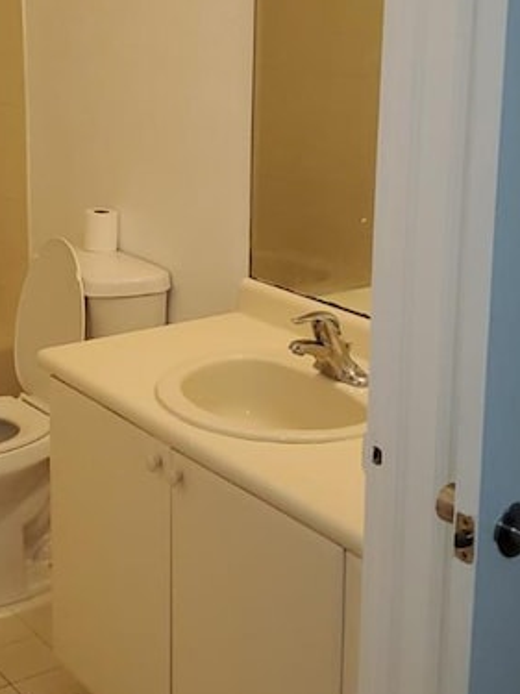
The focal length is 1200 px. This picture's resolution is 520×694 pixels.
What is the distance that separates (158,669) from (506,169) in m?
1.29

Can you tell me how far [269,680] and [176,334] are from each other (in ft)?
2.62

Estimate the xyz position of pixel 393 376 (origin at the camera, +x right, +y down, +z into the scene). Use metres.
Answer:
(0.16, 0.03, 1.46)

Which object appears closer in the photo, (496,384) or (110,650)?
(496,384)

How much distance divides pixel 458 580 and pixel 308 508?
14.5 inches

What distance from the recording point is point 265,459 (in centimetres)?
191

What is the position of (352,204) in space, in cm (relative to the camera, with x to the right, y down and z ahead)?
(18, -27, 232)

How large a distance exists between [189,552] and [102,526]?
30cm

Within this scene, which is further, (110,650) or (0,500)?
(0,500)

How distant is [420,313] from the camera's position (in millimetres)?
1400

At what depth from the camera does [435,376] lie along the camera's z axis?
1.40 metres

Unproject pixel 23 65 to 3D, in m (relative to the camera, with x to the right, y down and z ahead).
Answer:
(-0.66, -0.78, 3.26)

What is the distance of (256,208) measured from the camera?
8.36 feet

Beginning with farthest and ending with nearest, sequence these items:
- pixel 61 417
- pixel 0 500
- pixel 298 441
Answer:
pixel 0 500
pixel 61 417
pixel 298 441

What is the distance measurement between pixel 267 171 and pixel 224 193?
0.15 meters

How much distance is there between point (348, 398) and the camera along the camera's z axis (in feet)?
7.11

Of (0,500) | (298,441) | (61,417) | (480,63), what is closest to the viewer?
(480,63)

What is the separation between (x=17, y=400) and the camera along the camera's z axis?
3070mm

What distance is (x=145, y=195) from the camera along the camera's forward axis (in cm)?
288

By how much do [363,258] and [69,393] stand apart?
2.03 ft

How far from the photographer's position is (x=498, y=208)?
1.29 m

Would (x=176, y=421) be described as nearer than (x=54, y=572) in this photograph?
Yes

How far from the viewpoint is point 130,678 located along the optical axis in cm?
231
